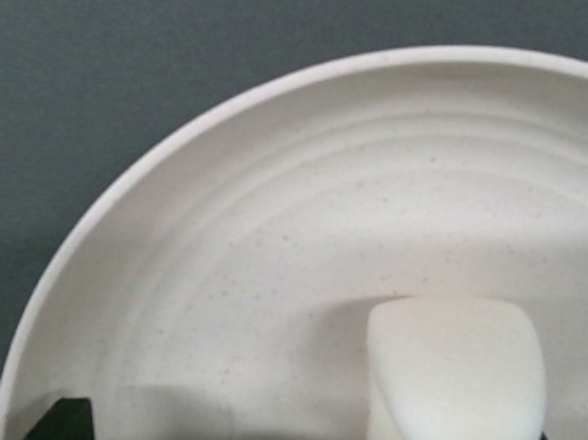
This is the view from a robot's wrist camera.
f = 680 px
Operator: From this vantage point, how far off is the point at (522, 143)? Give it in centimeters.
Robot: About 14.9 cm
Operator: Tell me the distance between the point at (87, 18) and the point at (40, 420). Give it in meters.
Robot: About 0.090 m
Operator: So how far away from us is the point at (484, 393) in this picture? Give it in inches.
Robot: About 5.1 in
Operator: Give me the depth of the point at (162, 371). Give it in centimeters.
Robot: About 16.6 cm
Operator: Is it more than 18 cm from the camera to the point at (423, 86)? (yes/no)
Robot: No
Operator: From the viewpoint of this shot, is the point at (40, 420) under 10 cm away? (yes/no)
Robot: No
